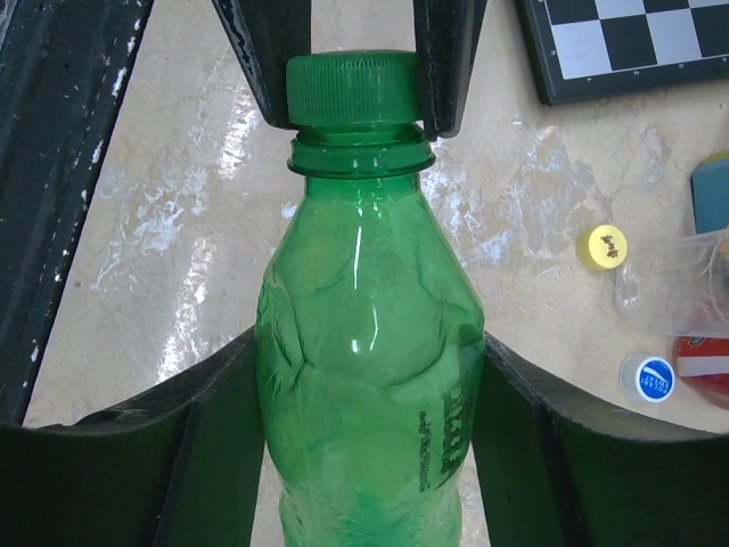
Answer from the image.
<question>If a robot sorting these two by position mixed up its rule and ordered them left-to-right instead of right-to-left, which comes first, the yellow cap seen at 604,244 or the translucent green plastic bottle seen at 370,321?</question>
<answer>the translucent green plastic bottle</answer>
<question>If the translucent green plastic bottle seen at 370,321 gets picked up only if it is not closer to the camera than the white cap seen at 646,375, does the translucent green plastic bottle seen at 370,321 get picked up?</question>
<answer>no</answer>
